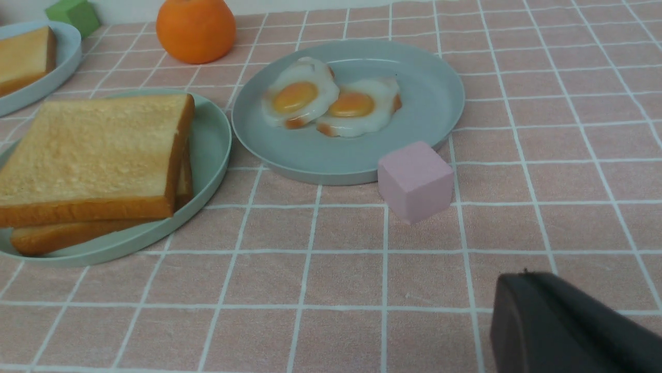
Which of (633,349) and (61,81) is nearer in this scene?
(633,349)

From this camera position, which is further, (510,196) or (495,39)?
(495,39)

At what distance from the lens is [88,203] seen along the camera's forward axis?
0.288m

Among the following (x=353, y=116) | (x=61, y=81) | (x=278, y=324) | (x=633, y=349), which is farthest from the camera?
(x=61, y=81)

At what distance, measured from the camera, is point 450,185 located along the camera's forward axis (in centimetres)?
29.1

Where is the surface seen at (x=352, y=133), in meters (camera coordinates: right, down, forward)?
(0.009, -0.049, 0.368)

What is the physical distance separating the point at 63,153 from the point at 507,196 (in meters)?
0.298

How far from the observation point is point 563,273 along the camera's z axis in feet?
0.867

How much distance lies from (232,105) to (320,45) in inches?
3.98

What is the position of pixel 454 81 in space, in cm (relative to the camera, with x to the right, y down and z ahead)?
(9.2, -9.2, 38.1)

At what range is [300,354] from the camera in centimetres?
24.8

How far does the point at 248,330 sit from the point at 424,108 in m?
0.226

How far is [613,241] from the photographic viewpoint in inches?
10.86

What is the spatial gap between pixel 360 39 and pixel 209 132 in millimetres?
199

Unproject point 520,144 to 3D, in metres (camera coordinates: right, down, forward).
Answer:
(0.132, -0.037, 0.345)

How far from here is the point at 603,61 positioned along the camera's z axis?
40.7 centimetres

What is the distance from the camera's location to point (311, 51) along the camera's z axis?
444 millimetres

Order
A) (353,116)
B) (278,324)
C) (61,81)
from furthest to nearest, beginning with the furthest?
(61,81), (353,116), (278,324)

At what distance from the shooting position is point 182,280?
29.1 cm

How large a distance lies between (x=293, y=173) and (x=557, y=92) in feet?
0.748

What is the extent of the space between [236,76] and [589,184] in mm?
326

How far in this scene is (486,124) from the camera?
367mm

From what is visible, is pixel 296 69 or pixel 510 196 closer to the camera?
pixel 510 196
